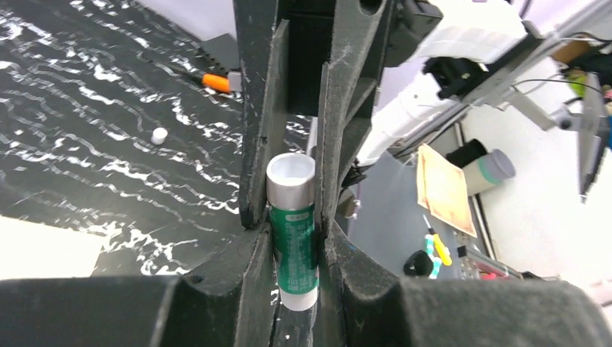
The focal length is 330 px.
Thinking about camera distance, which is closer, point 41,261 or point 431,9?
point 431,9

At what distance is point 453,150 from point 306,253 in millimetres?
3351

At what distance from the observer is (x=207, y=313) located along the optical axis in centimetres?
4.1

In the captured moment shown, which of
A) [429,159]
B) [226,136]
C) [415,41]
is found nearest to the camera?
[415,41]

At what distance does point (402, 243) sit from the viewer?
30.93 inches

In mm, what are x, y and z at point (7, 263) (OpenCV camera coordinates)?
(-351, 106, 374)

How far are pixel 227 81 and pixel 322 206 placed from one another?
642mm

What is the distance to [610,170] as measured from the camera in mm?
2075

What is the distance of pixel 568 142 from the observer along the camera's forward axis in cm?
234.2

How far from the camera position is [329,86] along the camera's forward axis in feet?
0.366

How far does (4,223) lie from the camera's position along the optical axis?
390mm

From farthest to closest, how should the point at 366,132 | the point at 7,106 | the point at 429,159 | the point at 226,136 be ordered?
the point at 429,159 → the point at 226,136 → the point at 7,106 → the point at 366,132

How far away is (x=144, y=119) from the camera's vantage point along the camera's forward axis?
0.570 meters

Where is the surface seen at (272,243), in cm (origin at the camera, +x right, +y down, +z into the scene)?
(-1.0, 2.2, 10.0)

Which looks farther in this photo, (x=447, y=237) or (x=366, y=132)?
(x=447, y=237)

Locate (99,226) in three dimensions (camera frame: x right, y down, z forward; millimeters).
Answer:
(-288, 74, 447)

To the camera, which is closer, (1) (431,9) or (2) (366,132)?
(2) (366,132)

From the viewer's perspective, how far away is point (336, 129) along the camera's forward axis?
111mm

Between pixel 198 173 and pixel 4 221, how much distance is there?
26.6cm

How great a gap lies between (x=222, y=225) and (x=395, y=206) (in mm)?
470

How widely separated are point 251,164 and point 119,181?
47.0 cm

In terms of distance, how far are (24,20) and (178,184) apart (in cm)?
38.1

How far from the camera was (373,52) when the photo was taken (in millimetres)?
148
